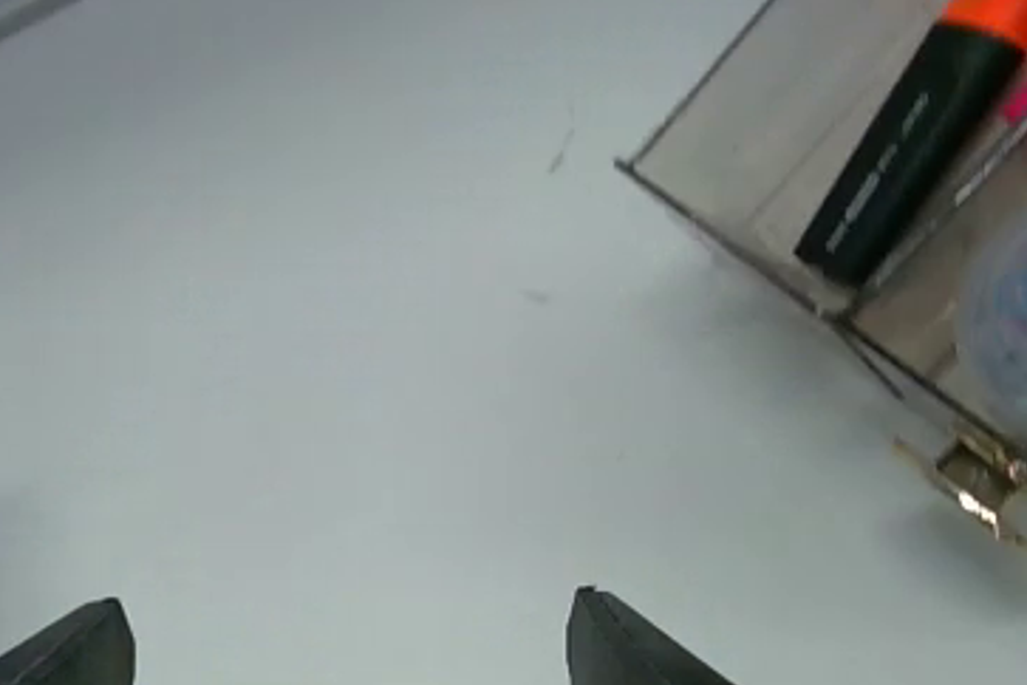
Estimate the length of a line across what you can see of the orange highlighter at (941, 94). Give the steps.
Actual span ≈ 2.5 cm
Opposite edges: (905, 69), (982, 122)
Apparent span = √((982 − 905)² + (122 − 69)²) = 93 px
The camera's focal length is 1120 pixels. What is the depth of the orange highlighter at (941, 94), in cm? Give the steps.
Depth = focal length × actual span ÷ apparent span = 1120 × 2.5 ÷ 93 = 30.1 cm
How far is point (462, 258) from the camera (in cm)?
41.5
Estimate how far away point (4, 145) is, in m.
0.658
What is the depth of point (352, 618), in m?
0.404
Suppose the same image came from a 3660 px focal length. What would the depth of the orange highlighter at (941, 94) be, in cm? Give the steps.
Depth = focal length × actual span ÷ apparent span = 3660 × 2.5 ÷ 93 = 98.4 cm
